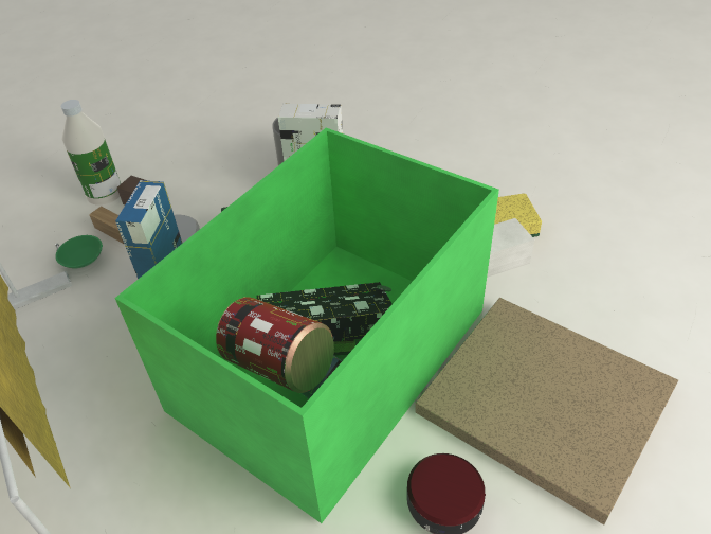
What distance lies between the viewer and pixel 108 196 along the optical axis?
116.9 centimetres

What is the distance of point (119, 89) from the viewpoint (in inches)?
57.69

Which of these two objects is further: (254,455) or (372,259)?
(372,259)

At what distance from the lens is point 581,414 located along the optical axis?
81.3 cm

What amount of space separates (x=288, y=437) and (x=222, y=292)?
271 millimetres

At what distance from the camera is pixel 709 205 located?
1.104 metres

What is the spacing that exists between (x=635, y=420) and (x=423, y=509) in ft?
0.920

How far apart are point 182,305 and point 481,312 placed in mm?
423

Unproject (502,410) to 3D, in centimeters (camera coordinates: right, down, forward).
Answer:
(17.7, 17.4, 82.0)

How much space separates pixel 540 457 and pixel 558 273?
32.5 centimetres

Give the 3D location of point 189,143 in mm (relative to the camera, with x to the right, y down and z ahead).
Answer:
(-327, -243, 1300)

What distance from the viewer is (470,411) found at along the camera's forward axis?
821 millimetres

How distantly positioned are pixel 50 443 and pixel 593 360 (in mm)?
647

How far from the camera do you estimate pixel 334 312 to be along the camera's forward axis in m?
0.855

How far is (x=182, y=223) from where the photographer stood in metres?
1.076

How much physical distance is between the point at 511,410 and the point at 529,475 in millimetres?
80

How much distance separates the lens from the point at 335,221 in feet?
3.375

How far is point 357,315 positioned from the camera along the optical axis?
0.848 meters

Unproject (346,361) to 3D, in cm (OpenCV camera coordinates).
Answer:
(-0.9, 9.0, 63.6)
